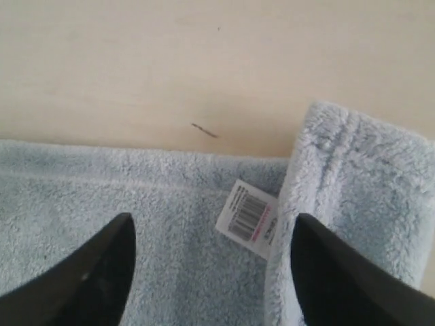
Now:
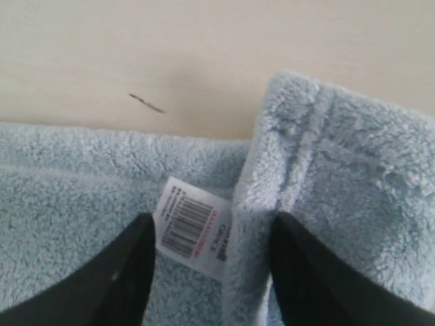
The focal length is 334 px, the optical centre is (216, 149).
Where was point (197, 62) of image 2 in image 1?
[242, 99]
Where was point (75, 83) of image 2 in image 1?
[149, 116]
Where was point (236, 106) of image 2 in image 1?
[273, 132]
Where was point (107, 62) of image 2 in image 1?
[174, 100]
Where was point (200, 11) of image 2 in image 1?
[244, 62]
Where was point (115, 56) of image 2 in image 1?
[179, 96]
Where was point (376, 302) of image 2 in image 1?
on the gripper
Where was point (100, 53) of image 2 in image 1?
[168, 94]
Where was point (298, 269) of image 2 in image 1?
on the gripper
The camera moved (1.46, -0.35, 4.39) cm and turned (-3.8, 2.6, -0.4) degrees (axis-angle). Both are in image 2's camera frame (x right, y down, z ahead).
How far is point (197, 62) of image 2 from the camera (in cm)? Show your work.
In image 1: (242, 99)
Lens distortion: small
Without the rotation = (242, 99) rotated by (3.8, -2.6, 0.4) degrees = (227, 76)
Shift in x = 227 - 197 = 30 px
Pixels from centre = 227 - 216 = 11 px
Depth = (focal length * move right - pixels from centre * move ahead) / shift = (334 * 1.46 - 11 * 4.39) / 30 = (487.64 - 48.29) / 30 = 439.35 / 30 = 14.6 cm
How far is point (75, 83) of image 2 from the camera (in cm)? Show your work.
In image 1: (149, 116)
Lens distortion: small
Without the rotation = (149, 116) rotated by (3.8, -2.6, 0.4) degrees = (133, 92)
Shift in x = 133 - 75 = 58 px
Pixels from centre = 133 - 216 = -83 px
Depth = (focal length * move right - pixels from centre * move ahead) / shift = (334 * 1.46 - (-83) * 4.39) / 58 = (487.64 - (-364.37)) / 58 = 852.01 / 58 = 14.7 cm
